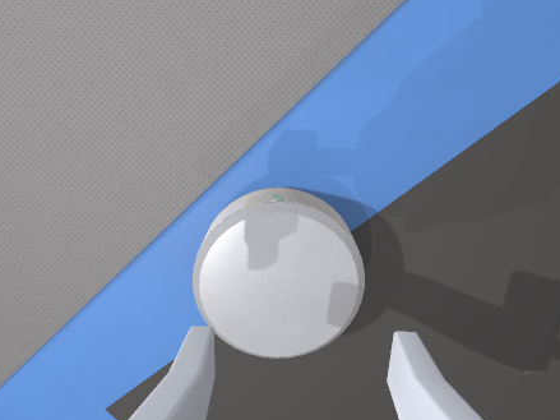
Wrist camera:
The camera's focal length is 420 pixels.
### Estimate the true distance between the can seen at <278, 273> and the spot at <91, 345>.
13.3 centimeters

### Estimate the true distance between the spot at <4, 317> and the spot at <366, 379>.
136.5 centimeters

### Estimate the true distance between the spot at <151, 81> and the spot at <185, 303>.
96.7 centimeters

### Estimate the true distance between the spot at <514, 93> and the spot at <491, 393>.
18.5 centimeters

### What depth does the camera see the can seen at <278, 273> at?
20.4 centimeters

